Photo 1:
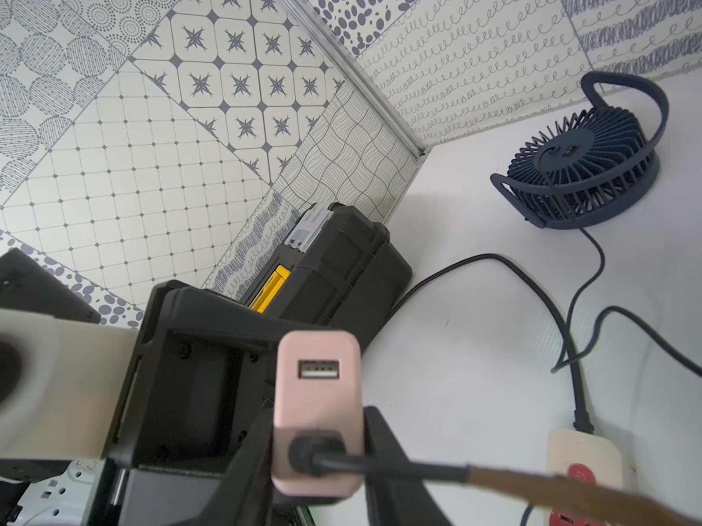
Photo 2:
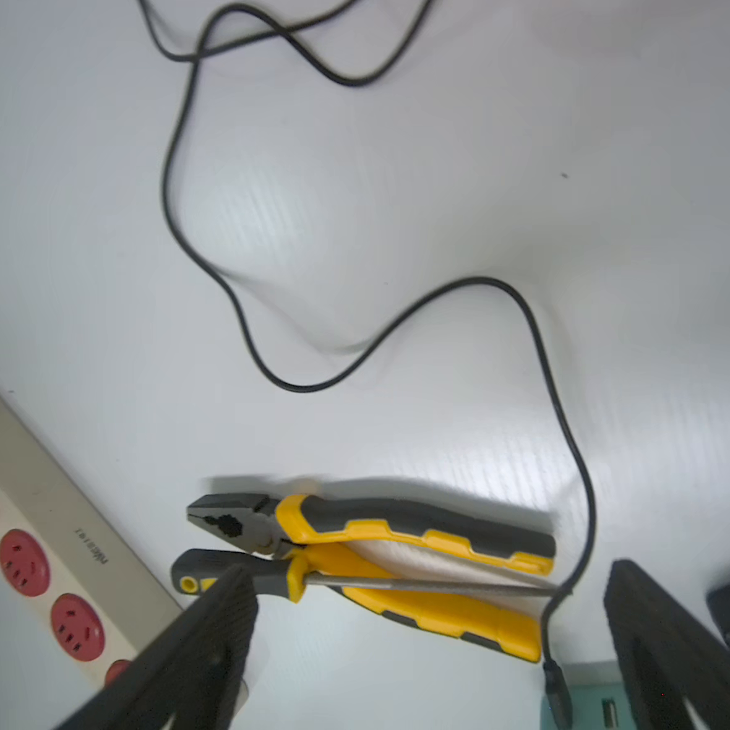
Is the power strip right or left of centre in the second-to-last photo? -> right
